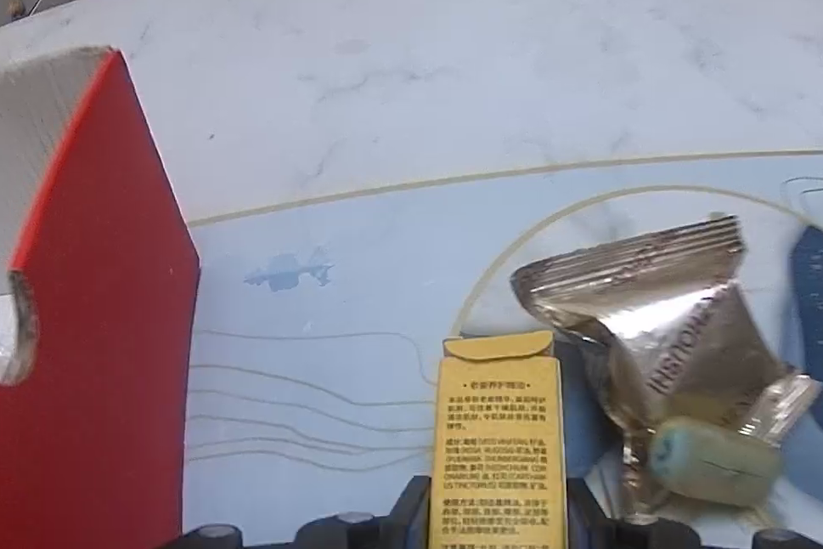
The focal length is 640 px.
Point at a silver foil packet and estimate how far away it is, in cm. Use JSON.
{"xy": [654, 306], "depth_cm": 19.2}
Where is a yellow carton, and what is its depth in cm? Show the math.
Location: (498, 486)
Edge pixels: (431, 483), (565, 483)
Size in pixels = 565 − 431 = 134 px
Physical size ≈ 3.0 cm
Distance from the camera = focal length × physical size / size in pixels = 640 × 3.0 / 134 = 14.3 cm
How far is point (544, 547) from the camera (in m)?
0.13
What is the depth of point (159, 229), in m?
0.19
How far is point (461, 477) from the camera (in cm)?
14.0
